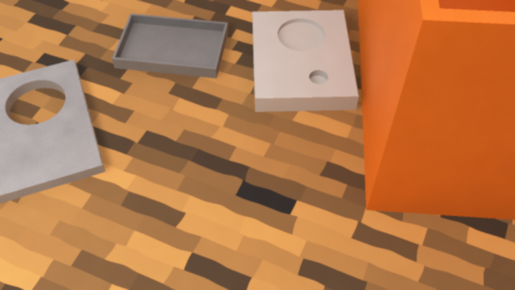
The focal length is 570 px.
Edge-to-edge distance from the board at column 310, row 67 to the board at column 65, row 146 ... 0.111 metres
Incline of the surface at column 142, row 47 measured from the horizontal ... 0°
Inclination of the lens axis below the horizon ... 53°
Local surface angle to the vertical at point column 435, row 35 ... 0°
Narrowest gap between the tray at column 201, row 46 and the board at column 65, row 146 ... 0.026 metres
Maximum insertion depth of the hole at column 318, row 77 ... 0.006 metres
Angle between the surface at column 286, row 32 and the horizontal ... 0°
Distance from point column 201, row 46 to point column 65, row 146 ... 0.133 metres
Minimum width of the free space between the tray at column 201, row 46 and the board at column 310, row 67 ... 0.020 metres
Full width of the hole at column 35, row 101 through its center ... 0.042 metres
